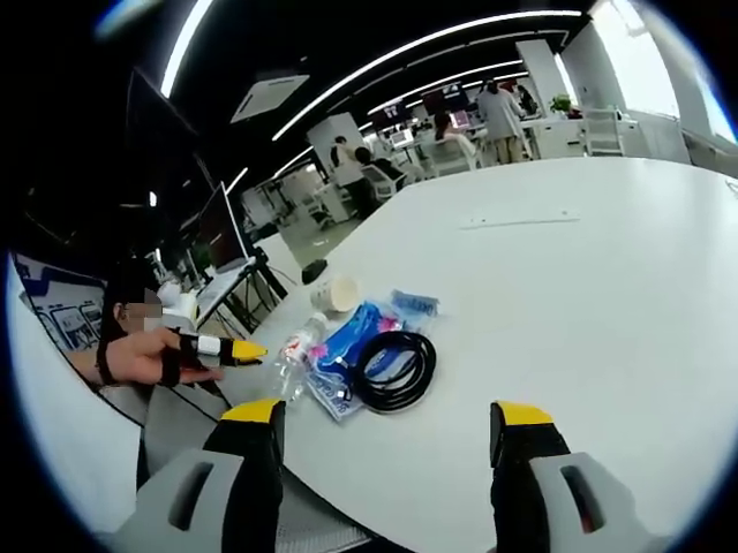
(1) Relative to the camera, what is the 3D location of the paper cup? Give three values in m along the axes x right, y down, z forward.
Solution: (-0.082, 0.010, 0.452)
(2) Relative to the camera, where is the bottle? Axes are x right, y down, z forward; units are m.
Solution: (-0.163, 0.164, 0.369)
